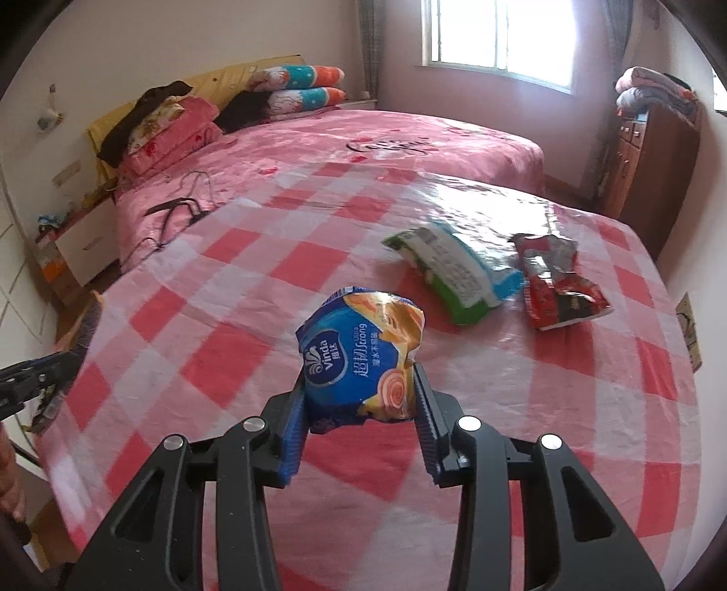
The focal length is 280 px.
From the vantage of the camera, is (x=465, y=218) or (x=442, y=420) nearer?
(x=442, y=420)

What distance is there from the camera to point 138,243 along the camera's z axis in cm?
51.2

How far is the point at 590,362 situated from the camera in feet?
0.498

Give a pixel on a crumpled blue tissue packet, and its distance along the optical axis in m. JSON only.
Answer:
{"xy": [359, 355], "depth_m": 0.096}

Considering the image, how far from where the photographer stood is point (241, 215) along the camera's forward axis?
324mm

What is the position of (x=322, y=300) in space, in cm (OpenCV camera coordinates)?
(-3.3, -0.1, 21.0)

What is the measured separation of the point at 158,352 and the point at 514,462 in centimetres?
24.0

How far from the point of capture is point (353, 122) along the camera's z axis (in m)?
1.275

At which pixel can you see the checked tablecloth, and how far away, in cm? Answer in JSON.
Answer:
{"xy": [227, 355], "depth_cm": 17.7}

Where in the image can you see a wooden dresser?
[654, 164]

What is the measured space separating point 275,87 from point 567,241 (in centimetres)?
207.2

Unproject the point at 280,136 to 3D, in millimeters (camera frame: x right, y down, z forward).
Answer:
(-407, -776, 1114)

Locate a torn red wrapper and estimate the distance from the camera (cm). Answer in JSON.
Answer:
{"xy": [559, 282], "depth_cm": 18.5}

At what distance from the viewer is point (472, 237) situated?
262mm

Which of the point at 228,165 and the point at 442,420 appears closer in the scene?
the point at 442,420

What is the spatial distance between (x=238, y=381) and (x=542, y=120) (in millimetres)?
2580

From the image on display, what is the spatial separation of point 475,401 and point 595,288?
0.142 m

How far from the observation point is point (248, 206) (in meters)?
0.338

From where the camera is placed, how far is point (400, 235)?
231mm

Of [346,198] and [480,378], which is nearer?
[480,378]

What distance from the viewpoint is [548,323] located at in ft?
0.554
